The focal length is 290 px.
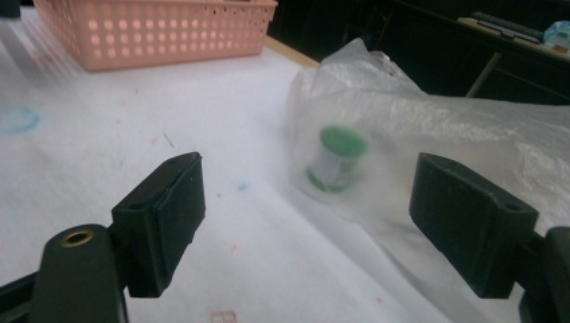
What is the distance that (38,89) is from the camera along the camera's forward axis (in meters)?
0.286

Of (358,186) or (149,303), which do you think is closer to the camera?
(149,303)

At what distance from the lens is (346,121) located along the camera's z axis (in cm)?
23.2

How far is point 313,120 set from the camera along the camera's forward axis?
0.825ft

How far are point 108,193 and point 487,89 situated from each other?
1.608 meters

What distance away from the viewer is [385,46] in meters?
1.826

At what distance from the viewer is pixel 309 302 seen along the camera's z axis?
0.180 meters

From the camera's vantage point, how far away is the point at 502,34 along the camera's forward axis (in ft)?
3.088

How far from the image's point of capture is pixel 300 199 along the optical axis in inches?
9.73

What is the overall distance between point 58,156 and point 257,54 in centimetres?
34.1

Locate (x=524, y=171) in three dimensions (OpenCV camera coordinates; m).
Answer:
(0.129, 0.006, 0.156)

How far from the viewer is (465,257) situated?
78mm

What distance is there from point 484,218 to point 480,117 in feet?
0.443

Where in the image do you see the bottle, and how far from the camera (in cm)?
(336, 160), 22.8 cm

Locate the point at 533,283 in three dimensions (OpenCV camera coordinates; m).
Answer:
(0.055, 0.027, 0.064)

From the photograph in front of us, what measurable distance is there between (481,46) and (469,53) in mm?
567

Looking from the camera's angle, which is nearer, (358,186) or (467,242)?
(467,242)

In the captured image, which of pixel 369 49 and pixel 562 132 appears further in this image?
pixel 369 49
